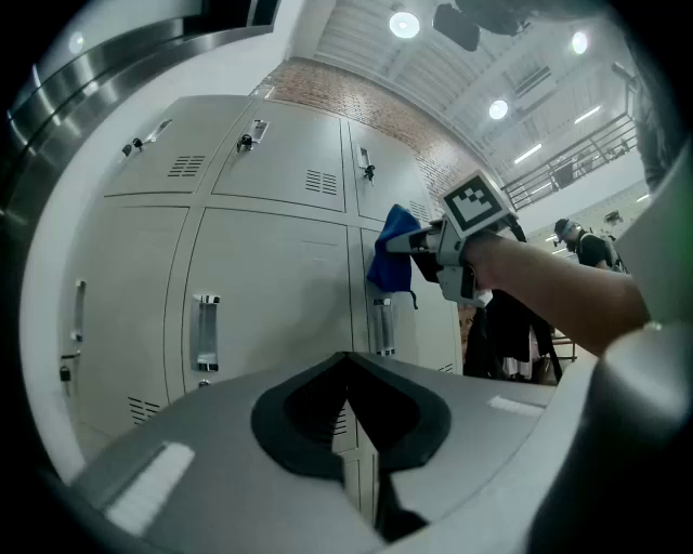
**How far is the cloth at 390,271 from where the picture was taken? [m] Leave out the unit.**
0.273

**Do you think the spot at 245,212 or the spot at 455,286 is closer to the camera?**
spot at 455,286

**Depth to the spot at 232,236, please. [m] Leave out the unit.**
0.229

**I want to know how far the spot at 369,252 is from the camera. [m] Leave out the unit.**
0.323

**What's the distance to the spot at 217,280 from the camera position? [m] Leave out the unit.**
0.206

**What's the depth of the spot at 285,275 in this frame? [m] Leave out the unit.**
0.249

